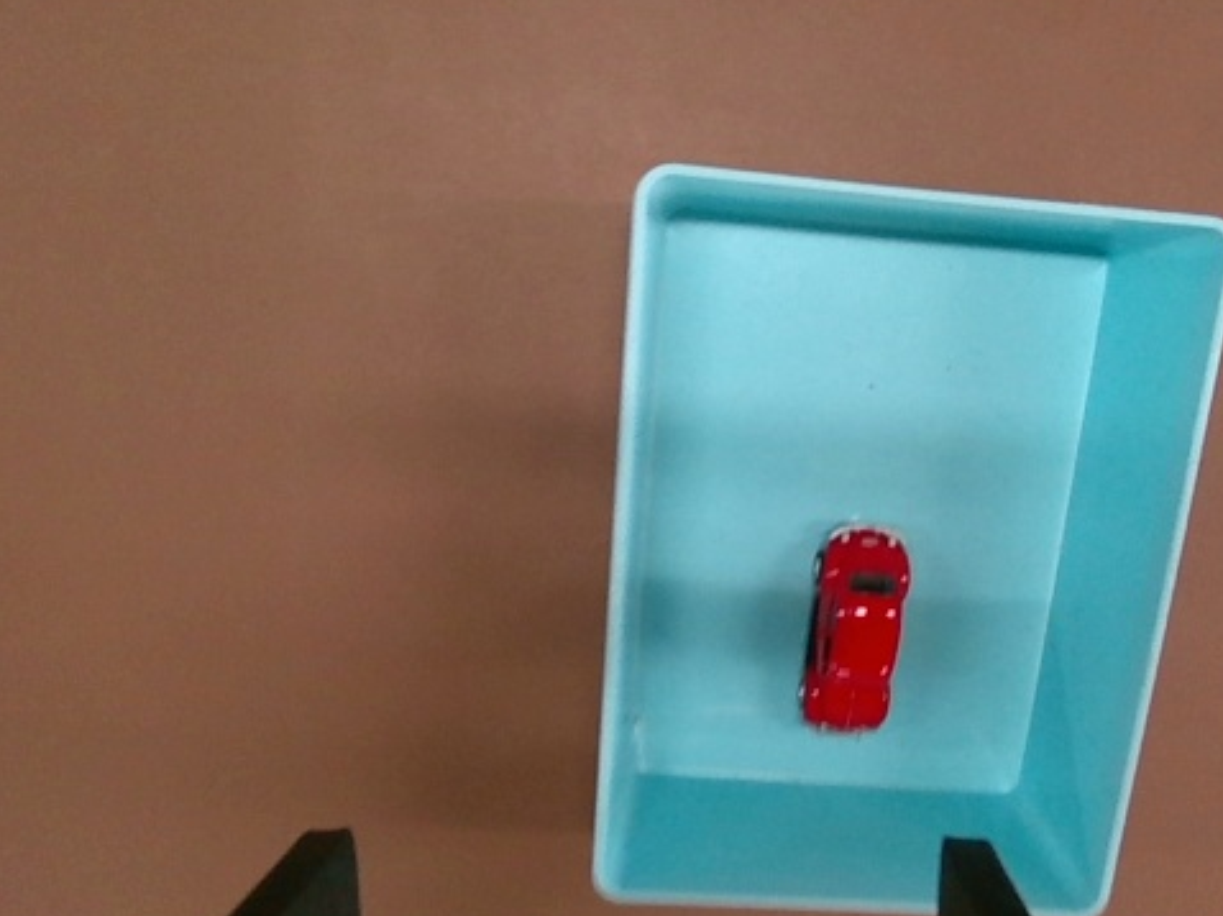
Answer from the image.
gripper opening for the toy = 4 centimetres.
object length the toy = 10 centimetres.
the box at x=1152, y=525 ↔ the toy at x=858, y=628 distance = 14 centimetres.
